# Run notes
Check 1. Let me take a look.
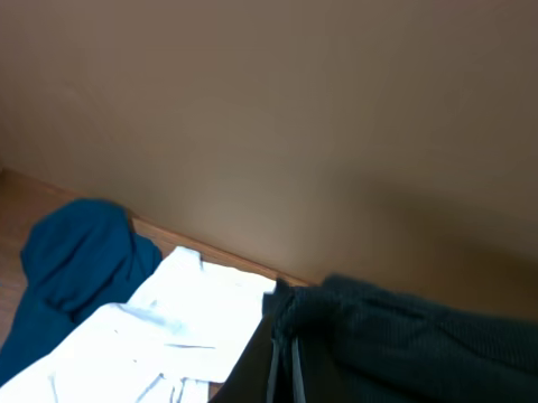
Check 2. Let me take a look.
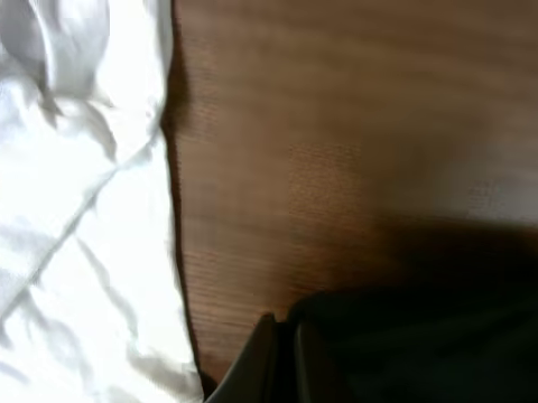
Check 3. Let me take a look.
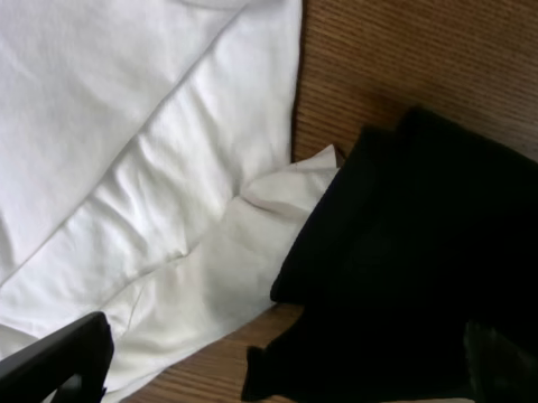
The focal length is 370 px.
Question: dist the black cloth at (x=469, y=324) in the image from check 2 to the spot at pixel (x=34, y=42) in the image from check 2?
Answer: The black cloth at (x=469, y=324) in the image from check 2 and the spot at pixel (x=34, y=42) in the image from check 2 sit about 8.6 in from each other.

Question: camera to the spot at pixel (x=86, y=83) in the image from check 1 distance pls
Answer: The depth at the spot at pixel (x=86, y=83) in the image from check 1 is 17.1 in.

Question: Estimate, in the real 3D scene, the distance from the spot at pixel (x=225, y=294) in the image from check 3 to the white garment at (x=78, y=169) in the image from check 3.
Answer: The real-world distance between the spot at pixel (x=225, y=294) in the image from check 3 and the white garment at (x=78, y=169) in the image from check 3 is approximately 3.2 in.

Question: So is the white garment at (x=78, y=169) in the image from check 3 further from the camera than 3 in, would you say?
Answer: Yes

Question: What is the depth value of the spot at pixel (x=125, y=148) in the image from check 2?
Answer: The depth at the spot at pixel (x=125, y=148) in the image from check 2 is 5.7 in.

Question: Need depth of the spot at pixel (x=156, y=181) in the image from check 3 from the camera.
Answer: The image puts the spot at pixel (x=156, y=181) in the image from check 3 at a depth of 6.3 in.

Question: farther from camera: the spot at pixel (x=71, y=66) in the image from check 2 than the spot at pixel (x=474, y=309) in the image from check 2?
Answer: No

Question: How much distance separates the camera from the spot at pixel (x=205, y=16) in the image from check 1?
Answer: Looking through the camera, the spot at pixel (x=205, y=16) in the image from check 1 is about 12.8 in away.

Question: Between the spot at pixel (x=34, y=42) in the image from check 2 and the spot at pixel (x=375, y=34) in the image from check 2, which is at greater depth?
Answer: Of the spot at pixel (x=34, y=42) in the image from check 2 and the spot at pixel (x=375, y=34) in the image from check 2, the one sitting further away is the spot at pixel (x=375, y=34) in the image from check 2.

